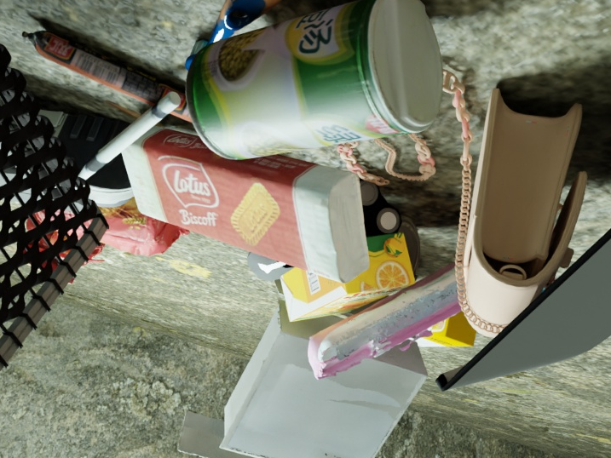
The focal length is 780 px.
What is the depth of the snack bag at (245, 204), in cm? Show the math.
Edge pixels: (122, 156), (367, 238)
Real span ≈ 19.0 cm
Apparent span = √((367 − 122)² + (238 − 156)²) = 258 px
Depth = focal length × real span / apparent span = 780 × 19.0 / 258 = 57.4 cm
